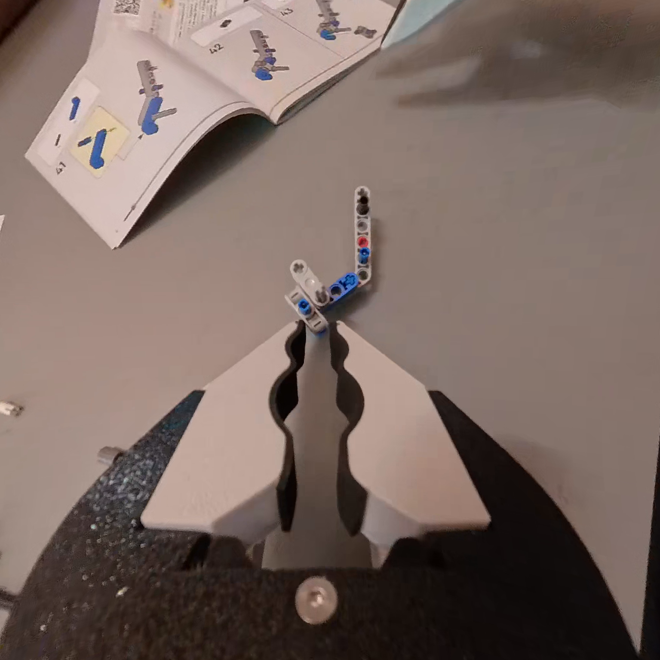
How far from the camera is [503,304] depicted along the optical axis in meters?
0.176

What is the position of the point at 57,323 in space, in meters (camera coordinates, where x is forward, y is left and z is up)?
(0.176, 0.141, 0.002)

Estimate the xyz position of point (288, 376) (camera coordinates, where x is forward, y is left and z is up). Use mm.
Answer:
(102, 13, -14)

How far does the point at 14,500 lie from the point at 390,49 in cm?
33.9

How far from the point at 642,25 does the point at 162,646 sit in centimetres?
39.8

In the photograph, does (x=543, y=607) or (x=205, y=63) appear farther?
(x=205, y=63)

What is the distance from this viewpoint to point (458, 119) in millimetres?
228

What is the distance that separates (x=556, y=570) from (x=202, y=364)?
0.151 meters

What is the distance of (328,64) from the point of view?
0.810 ft

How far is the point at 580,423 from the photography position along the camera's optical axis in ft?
0.494

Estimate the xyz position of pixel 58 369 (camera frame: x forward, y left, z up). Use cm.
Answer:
(16.5, 13.4, -2.1)

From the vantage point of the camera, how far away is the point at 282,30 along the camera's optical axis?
26.2cm

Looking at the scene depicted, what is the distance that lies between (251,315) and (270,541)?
104 mm

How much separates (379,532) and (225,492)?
0.105 ft

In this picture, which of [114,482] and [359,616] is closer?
[359,616]

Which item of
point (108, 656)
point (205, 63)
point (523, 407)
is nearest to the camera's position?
point (108, 656)

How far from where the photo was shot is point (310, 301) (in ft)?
0.502

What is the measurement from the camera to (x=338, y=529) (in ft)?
0.440

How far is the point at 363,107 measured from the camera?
23.5cm

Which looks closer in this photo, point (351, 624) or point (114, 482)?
point (351, 624)

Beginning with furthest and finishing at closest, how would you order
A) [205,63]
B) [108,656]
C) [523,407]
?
[205,63], [523,407], [108,656]

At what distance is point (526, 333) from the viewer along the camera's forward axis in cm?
16.9
